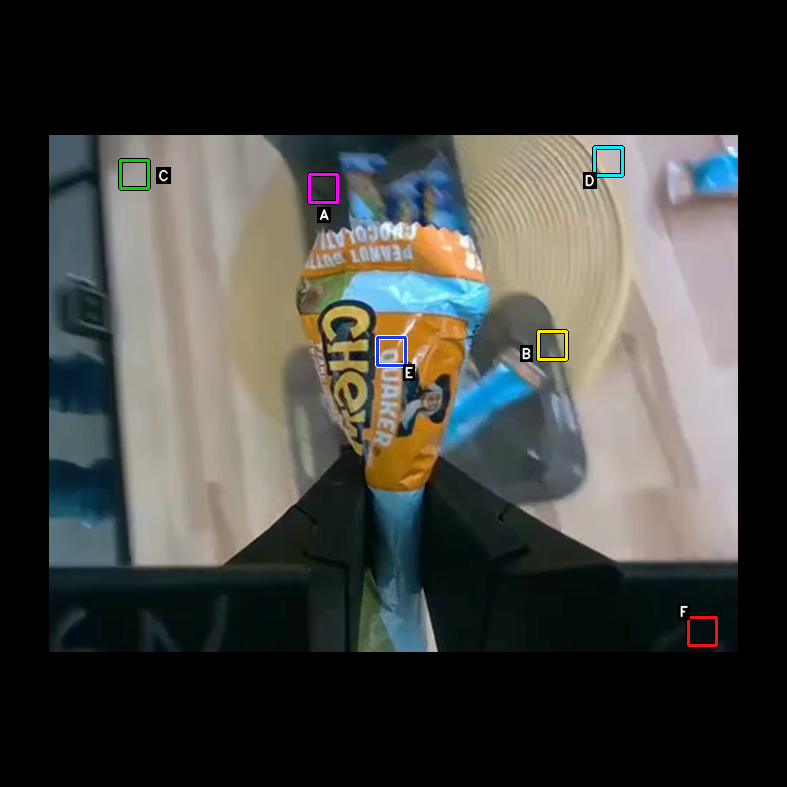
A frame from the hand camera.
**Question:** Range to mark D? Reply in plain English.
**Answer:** About 15.9 in.

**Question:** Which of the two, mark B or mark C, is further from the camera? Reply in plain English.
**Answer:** I'd go with mark C.

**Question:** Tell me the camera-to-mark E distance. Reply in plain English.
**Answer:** Somewhere near 3.1 in.

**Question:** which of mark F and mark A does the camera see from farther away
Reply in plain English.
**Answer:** Mark A sits farther back.

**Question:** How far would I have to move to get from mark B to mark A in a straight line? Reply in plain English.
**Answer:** About 10.8 in apart.

